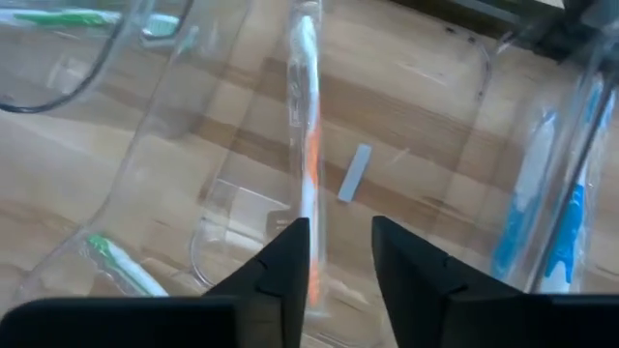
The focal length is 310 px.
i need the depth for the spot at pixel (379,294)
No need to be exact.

Roughly 0.20 m.

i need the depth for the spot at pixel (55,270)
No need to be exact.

Roughly 0.22 m.

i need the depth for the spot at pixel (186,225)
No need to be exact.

Roughly 0.21 m.

